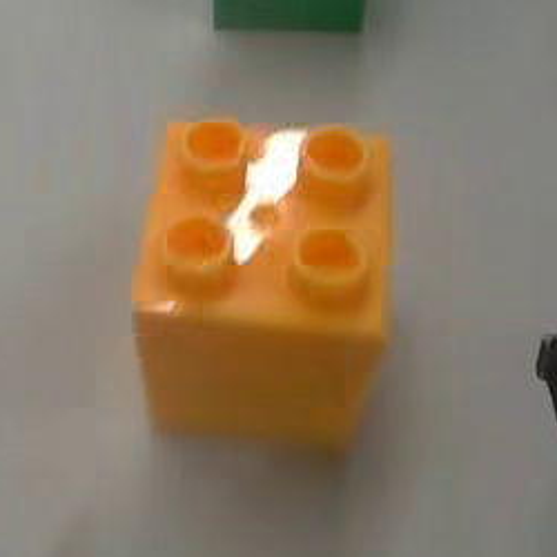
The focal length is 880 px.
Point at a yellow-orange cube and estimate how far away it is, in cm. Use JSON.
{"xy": [264, 261], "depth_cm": 10.7}
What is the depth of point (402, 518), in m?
0.120
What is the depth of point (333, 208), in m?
0.111
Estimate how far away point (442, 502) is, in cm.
12.0
